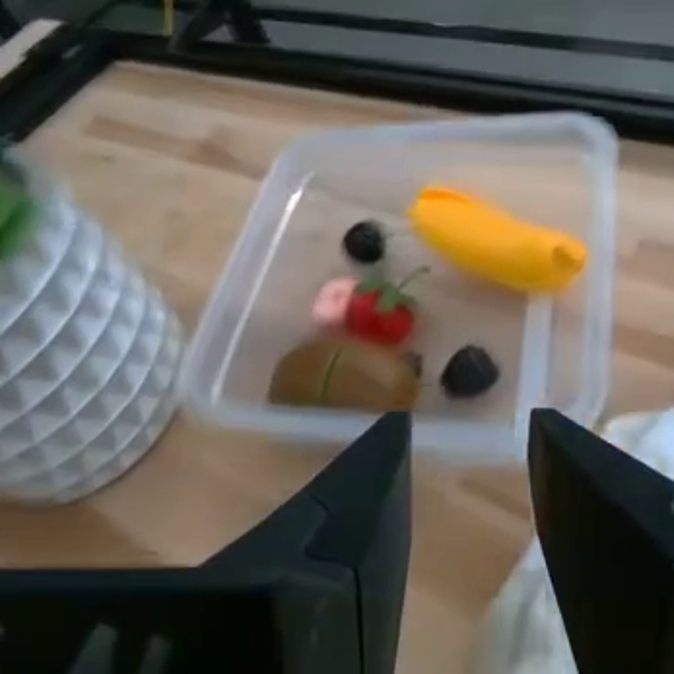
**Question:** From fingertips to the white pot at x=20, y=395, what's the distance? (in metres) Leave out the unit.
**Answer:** 0.225

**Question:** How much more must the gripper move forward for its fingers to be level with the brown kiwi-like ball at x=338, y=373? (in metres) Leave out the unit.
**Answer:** 0.145

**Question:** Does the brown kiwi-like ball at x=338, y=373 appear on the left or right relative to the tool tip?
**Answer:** left

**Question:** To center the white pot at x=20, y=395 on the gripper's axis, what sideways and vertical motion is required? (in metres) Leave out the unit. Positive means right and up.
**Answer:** -0.172, -0.059

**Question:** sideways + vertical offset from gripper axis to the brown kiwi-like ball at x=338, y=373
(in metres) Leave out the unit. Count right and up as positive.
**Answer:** -0.044, -0.055

